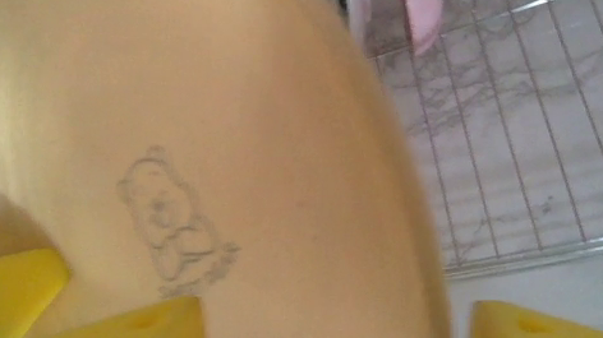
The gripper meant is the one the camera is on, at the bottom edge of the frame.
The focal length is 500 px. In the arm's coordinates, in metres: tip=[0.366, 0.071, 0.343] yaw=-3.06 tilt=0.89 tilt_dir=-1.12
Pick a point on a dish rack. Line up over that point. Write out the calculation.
Dish rack: at (571, 110)
Spot straight below the gripper: (364, 325)
Offset right in the picture ≈ 0.061 m
Offset up in the picture ≈ 0.165 m
Picture right, in the arm's axes = (cos(yaw), sin(yaw)) = (cos(-3.06), sin(-3.06)) = (-0.997, -0.082)
Picture up, in the arm's axes = (-sin(yaw), cos(yaw)) = (0.082, -0.997)
Move = offset right × picture right + offset up × picture up = 0.061 × (-0.997, -0.082) + 0.165 × (0.082, -0.997) = (-0.047, -0.170) m
Target = tip + move = (0.366, 0.071) + (-0.047, -0.170) = (0.319, -0.099) m
Length of the move = √((-0.047)² + (-0.170)²) = 0.176 m
Already lined up (within 0.02 m)? 0.176 ≥ 0.02, so no
